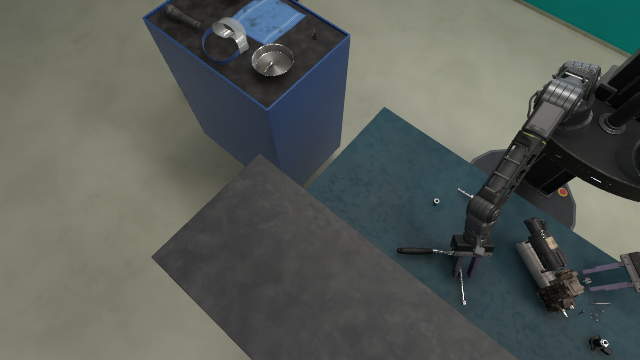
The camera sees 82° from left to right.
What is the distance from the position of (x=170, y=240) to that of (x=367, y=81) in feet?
6.597

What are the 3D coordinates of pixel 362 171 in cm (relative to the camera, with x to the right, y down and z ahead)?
(15.5, -3.1, 133.9)

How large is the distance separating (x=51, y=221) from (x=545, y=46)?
343.3cm

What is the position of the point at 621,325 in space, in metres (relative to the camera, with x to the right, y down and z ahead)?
(0.922, 0.445, 1.118)

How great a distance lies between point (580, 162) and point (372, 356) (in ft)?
3.402

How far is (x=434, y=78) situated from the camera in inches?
99.37

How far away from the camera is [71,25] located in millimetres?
2741

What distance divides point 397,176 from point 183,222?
1335mm

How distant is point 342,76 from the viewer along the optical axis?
1.567m

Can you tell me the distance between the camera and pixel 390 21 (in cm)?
275.0

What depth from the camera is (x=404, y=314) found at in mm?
728

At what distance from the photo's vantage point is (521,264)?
1.196 m

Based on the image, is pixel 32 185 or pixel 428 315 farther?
pixel 32 185

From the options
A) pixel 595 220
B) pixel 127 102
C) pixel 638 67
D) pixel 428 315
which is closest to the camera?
pixel 428 315

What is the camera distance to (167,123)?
7.795ft

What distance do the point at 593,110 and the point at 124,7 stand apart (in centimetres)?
310.1

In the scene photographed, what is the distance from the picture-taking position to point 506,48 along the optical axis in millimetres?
2636

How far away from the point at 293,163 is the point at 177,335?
1.053m

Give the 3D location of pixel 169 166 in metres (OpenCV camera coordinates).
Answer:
(-0.924, -0.083, 2.245)

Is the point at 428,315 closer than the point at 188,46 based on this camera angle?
Yes

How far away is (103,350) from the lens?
1.819 metres

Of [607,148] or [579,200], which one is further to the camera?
[579,200]

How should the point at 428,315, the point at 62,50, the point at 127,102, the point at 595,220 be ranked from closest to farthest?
the point at 428,315, the point at 595,220, the point at 127,102, the point at 62,50
